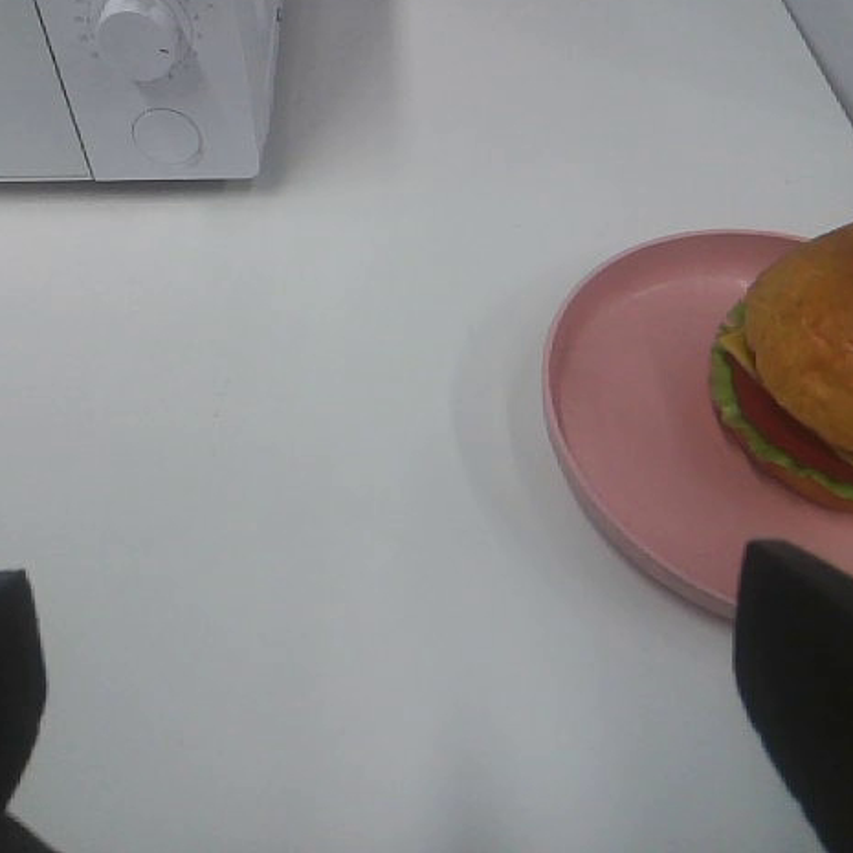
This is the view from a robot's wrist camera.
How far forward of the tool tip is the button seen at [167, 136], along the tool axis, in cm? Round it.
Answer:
40cm
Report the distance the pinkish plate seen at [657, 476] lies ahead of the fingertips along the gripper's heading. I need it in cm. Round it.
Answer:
26cm
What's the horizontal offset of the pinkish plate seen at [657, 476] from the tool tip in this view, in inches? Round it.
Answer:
right 5in
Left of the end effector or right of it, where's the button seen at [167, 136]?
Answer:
left
